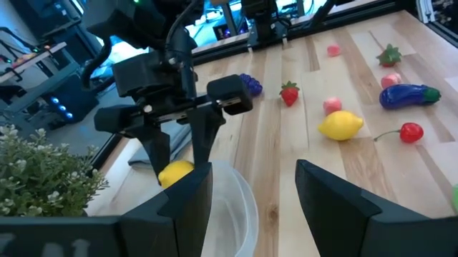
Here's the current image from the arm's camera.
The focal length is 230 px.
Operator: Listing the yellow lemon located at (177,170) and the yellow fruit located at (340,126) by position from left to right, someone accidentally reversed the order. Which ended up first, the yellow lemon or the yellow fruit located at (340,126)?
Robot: The yellow fruit.
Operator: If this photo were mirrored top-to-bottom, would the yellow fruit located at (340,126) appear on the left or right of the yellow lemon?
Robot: Right.
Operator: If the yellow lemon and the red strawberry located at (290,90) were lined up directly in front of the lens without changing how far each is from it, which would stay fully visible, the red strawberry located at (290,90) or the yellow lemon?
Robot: The yellow lemon.
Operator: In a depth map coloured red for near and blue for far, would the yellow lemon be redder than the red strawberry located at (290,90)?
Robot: Yes.
